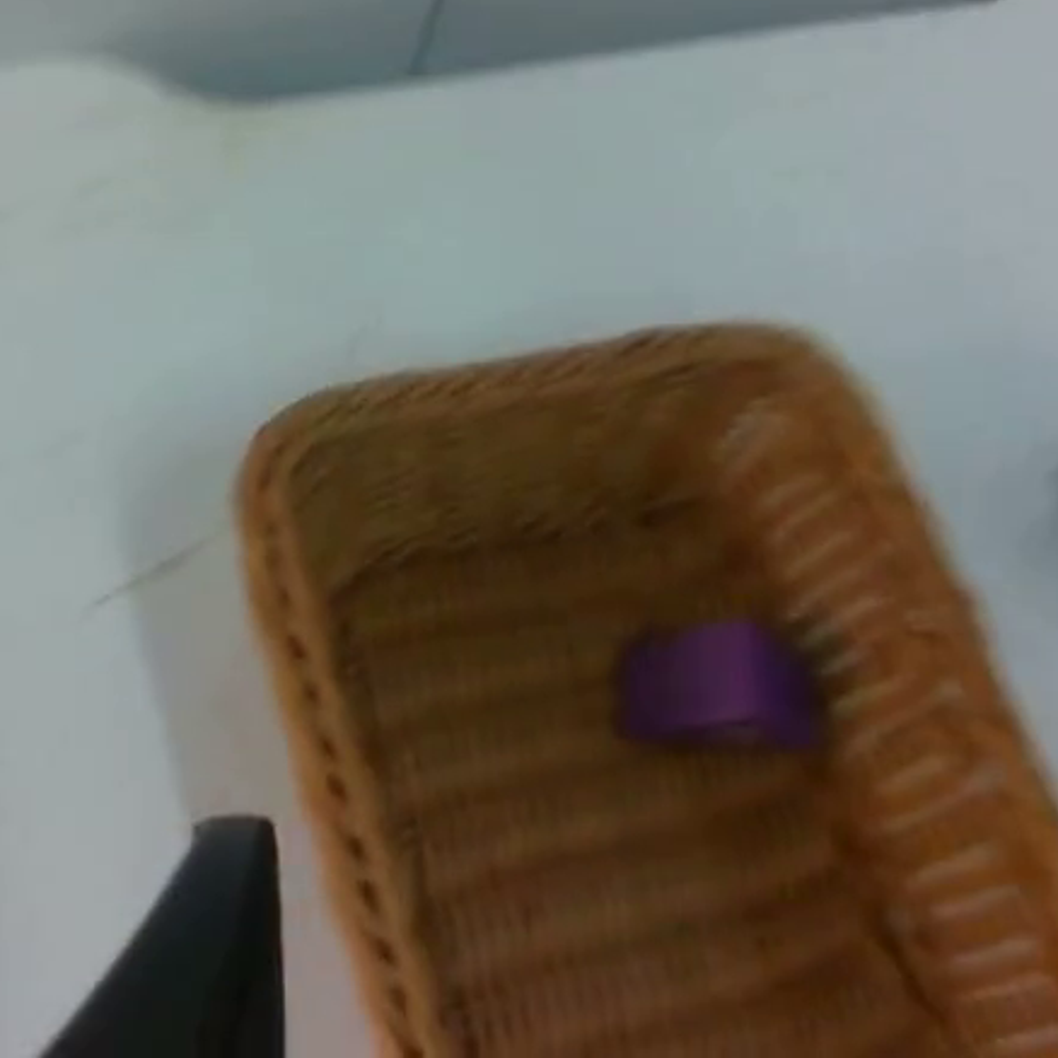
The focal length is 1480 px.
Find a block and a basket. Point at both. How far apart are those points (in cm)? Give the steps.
Block: pixel (716, 682), depth: about 43.0 cm
Basket: pixel (332, 699), depth: about 37.9 cm
Difference in the image plane: about 11.2 cm
Depth difference = 43.0 - 37.9 = 5.1 cm
Straight-line distance = sqrt(difference in the image plane^2 + depth difference^2) = sqrt(11.2^2 + 5.1^2) = 12.3 cm
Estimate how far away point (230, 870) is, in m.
0.134
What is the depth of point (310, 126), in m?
0.528
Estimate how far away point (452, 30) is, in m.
0.597
